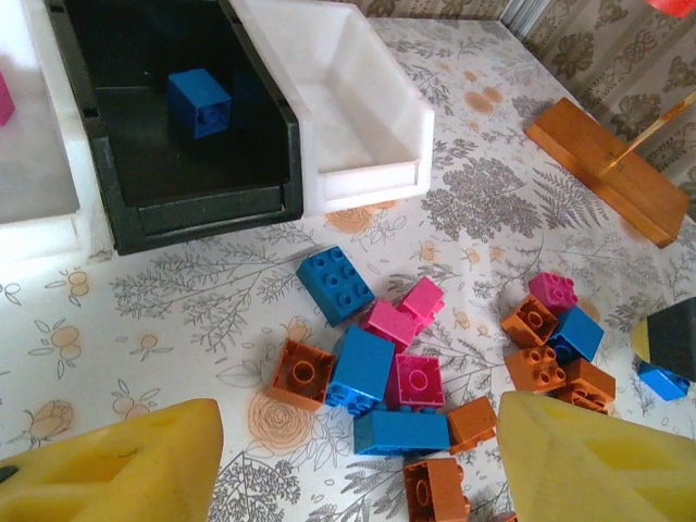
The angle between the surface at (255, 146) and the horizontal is 89 deg.
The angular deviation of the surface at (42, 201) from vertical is 88 deg.
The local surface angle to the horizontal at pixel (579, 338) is 1 deg.
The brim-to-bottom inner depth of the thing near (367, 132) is 7.6 centimetres.
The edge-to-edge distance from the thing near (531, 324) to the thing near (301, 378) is 15.1 centimetres.
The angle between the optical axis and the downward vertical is 38 deg.
